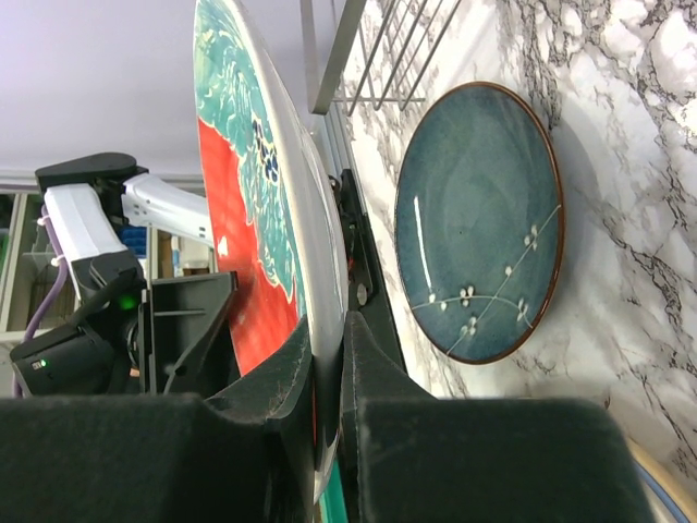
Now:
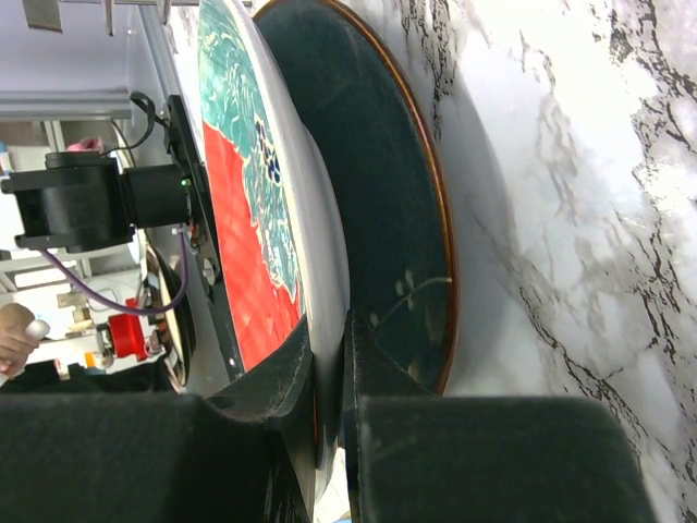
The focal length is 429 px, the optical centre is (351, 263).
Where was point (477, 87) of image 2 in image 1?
[573, 118]
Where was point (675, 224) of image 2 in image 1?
[677, 159]
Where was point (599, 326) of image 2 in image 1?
[647, 225]
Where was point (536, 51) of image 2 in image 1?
[603, 95]
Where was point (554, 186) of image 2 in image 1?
[617, 158]
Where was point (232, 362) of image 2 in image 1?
hidden
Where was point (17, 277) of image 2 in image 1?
hidden
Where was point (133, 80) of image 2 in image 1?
hidden
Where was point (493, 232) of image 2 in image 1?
[586, 192]
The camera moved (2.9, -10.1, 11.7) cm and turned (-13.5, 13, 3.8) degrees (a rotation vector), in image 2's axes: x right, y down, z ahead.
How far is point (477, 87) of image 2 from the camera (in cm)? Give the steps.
Match in image 1: (573, 118)
Lens distortion: small
With the camera's turn undone = (573, 118) rotated by (13.5, -13, -3.8) degrees = (465, 0)
Shift in y = 0 - 87 = -87 px
Pixels from centre = 0 - 263 = -263 px
Depth = (focal length × move down - pixels from centre × move ahead) / shift = (429 × (-10.1) - (-263) × 11.7) / (-87) = (-4332.9 - (-3077.1)) / (-87) = -1255.8 / (-87) = 14.4 cm
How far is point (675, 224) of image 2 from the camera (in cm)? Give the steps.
Match in image 1: (677, 159)
Lens distortion: small
With the camera's turn undone = (677, 159) rotated by (13.5, -13, -3.8) degrees = (554, 48)
Shift in y = 48 - 224 = -176 px
Pixels from centre = 48 - 263 = -215 px
Depth = (focal length × move down - pixels from centre × move ahead) / shift = (429 × (-10.1) - (-215) × 11.7) / (-176) = (-4332.9 - (-2515.5)) / (-176) = -1817.4 / (-176) = 10.3 cm
